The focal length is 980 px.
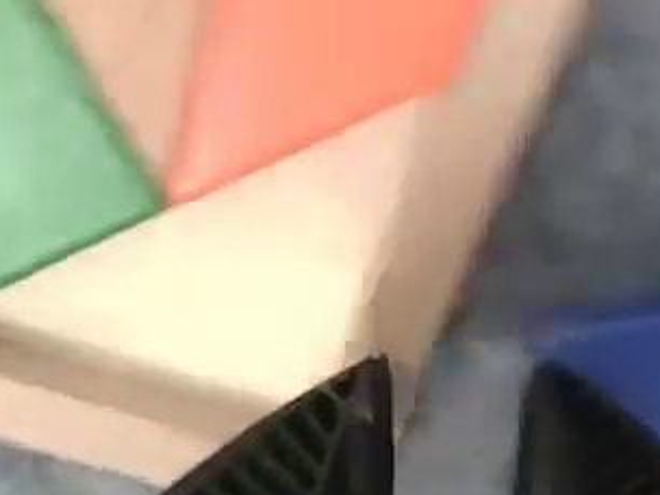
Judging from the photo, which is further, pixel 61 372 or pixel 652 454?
pixel 61 372

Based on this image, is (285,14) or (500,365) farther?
(500,365)

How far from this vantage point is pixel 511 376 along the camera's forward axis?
0.132m

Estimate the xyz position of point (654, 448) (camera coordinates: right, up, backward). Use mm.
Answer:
(35, -22, -104)

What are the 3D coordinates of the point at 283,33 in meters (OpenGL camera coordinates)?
(-0.005, 0.023, -0.105)

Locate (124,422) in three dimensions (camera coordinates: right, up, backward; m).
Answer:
(-0.026, -0.022, -0.129)

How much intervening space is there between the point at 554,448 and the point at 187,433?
0.048 meters

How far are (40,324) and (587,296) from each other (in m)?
0.071

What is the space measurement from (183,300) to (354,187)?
27 mm

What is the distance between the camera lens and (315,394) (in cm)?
11.5

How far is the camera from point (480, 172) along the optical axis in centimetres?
11.0

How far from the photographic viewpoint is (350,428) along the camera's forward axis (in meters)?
0.110

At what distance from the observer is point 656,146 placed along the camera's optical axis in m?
0.117

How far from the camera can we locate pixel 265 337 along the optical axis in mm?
130

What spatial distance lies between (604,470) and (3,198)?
0.239 feet

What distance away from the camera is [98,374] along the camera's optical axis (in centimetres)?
13.2

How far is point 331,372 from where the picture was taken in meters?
0.130

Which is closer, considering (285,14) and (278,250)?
(285,14)

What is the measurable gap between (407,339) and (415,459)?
27mm

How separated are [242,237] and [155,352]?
0.068 feet

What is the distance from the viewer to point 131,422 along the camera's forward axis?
12.9 centimetres
